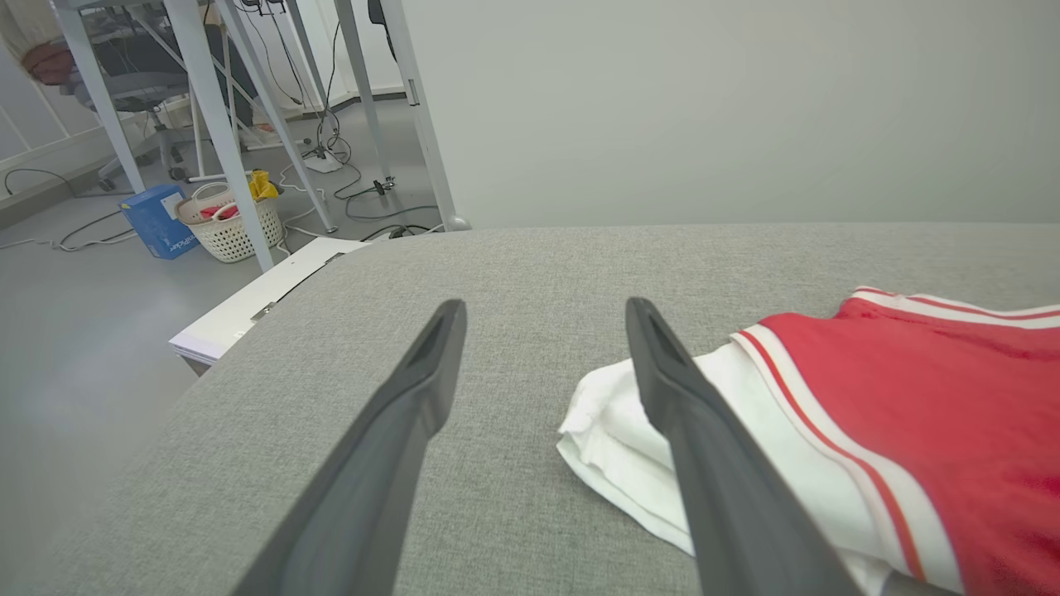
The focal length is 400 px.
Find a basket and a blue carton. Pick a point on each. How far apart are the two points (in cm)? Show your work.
Basket: pixel (222, 237), depth ~ 113.6 cm
Blue carton: pixel (149, 209), depth ~ 118.6 cm
Offset in the image plane ~ 29.1 cm
Depth offset = 118.6 - 113.6 = 5.0 cm
Straight-line distance = sqrt(offset in the image plane**2 + depth offset**2) = sqrt(29.1**2 + 5.0**2) = 29.5 cm
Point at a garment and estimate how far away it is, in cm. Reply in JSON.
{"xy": [892, 398], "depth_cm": 16.6}
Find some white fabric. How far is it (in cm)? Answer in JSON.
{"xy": [613, 448], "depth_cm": 16.7}
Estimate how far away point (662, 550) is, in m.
0.14
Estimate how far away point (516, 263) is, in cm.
31.5
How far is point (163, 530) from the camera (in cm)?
18.1
